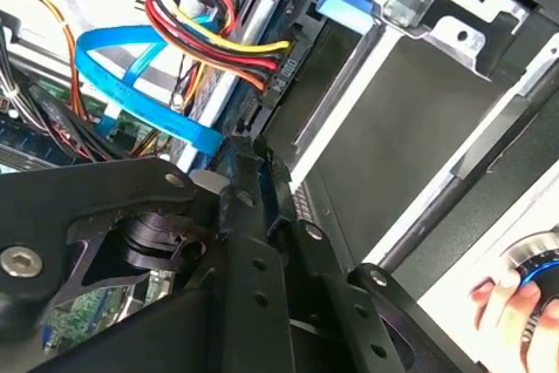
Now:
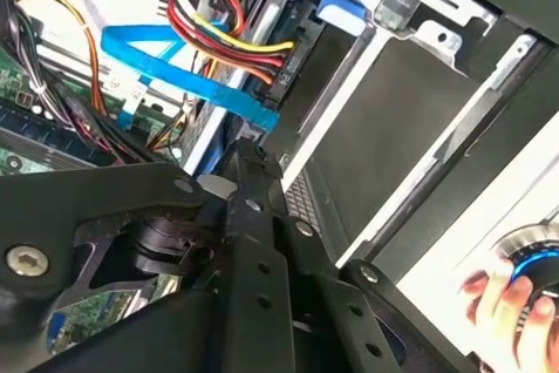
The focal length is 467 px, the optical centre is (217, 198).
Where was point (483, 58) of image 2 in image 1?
[510, 59]
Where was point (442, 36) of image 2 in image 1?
[462, 35]
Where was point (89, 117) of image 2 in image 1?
[67, 123]
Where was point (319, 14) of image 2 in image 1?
[319, 9]
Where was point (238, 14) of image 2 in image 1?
[229, 11]
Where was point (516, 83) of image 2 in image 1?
[548, 89]
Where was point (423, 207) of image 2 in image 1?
[438, 228]
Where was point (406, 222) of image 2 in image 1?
[418, 245]
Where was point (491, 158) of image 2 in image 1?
[517, 175]
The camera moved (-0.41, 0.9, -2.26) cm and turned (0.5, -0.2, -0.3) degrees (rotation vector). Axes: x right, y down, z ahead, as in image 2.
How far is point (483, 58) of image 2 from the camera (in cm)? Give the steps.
In image 1: (510, 59)
Lens distortion: small
Corrected for the turn = (510, 59) rotated by (-0.5, 0.2, 0.3) degrees = (512, 65)
Disparity in x = 512 − 483 = 29 px
Pixels from centre = 512 − 217 = 295 px
Depth = (focal length × move right − pixels from centre × move ahead) / disparity = (467 × (-0.41) − 295 × (-2.26)) / 29 = (-191.47 − (-666.7)) / 29 = 475.23 / 29 = 16.4 cm
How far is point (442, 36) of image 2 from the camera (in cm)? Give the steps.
In image 1: (462, 35)
Lens distortion: small
Corrected for the turn = (462, 35) rotated by (-0.5, 0.2, 0.3) degrees = (464, 41)
Disparity in x = 464 − 442 = 22 px
Pixels from centre = 464 − 217 = 247 px
Depth = (focal length × move right − pixels from centre × move ahead) / disparity = (467 × (-0.41) − 247 × (-2.26)) / 22 = (-191.47 − (-558.22)) / 22 = 366.75 / 22 = 16.7 cm
